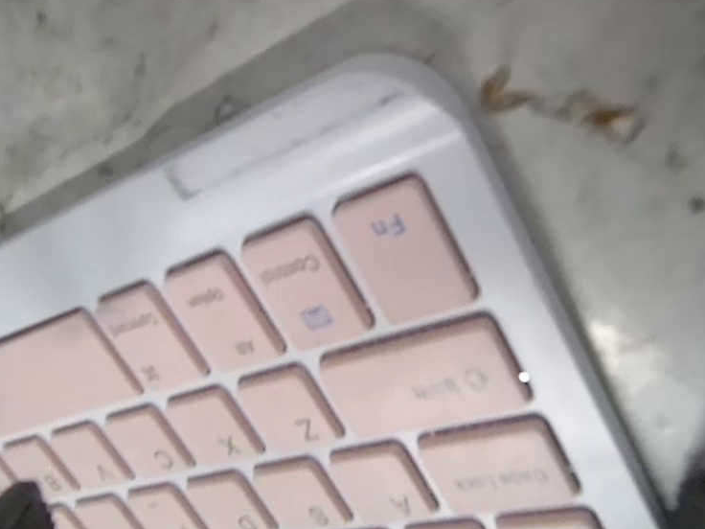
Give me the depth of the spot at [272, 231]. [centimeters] approximately 9.3 cm
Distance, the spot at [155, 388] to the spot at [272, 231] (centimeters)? approximately 4.3 cm
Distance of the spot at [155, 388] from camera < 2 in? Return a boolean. false
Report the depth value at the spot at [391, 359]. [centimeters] approximately 9.9 cm
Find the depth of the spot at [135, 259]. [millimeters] approximately 105 mm
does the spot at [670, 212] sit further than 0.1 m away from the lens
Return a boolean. false
